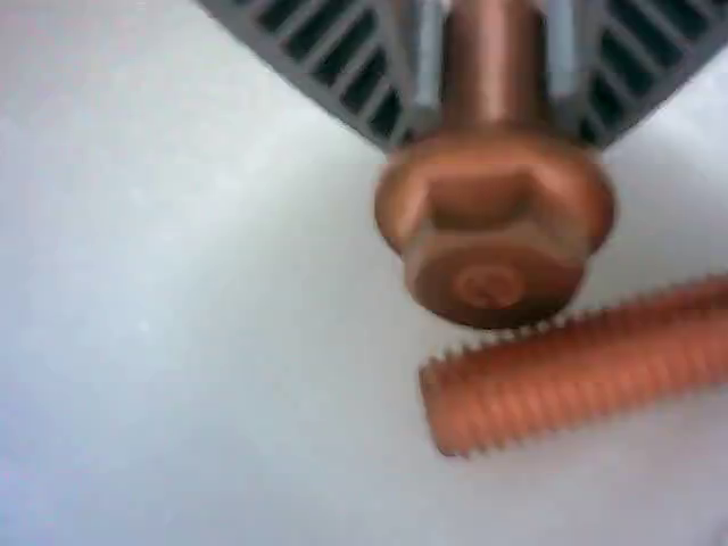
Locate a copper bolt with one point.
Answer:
[495, 243]

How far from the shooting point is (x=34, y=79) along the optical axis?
107 mm

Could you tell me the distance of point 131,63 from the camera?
4.10 inches

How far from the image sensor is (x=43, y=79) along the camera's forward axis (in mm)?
107

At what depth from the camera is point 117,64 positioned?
0.343 ft

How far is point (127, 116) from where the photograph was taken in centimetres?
10.9

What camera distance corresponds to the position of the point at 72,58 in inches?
4.12

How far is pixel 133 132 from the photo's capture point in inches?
4.35

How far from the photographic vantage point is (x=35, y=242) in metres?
0.12
